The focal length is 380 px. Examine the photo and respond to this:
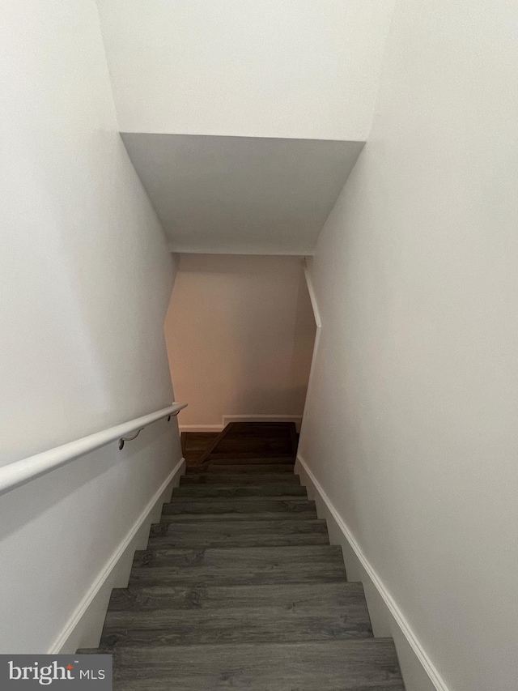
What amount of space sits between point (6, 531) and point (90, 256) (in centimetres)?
97

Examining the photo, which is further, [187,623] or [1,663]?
[187,623]

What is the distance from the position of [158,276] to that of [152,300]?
279 mm

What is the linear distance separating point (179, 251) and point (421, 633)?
297cm

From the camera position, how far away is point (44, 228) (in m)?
1.15

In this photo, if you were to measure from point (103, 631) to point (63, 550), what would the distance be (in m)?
0.61

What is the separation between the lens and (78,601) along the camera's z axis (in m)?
1.47

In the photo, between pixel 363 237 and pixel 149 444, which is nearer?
pixel 363 237

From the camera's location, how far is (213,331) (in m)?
5.27

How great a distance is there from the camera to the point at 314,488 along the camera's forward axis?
3.17 m

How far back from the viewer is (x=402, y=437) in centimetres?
151

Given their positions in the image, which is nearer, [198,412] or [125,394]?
[125,394]

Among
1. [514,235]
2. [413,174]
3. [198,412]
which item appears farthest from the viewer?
[198,412]

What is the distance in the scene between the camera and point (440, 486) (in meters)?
1.24

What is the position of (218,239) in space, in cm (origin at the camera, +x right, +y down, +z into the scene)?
(-34, -89, 323)

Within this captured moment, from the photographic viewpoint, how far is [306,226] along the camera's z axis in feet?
9.91

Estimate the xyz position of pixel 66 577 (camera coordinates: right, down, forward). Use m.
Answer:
(-0.69, 0.83, 1.37)

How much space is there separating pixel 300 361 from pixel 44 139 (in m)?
4.82

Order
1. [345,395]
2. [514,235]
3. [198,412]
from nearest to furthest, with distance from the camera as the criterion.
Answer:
[514,235]
[345,395]
[198,412]

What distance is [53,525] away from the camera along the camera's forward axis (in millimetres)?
1256

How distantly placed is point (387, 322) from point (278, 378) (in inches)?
172

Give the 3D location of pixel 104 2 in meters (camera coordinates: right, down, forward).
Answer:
(-0.62, -1.39, 1.55)

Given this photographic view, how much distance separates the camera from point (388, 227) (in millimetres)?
1676
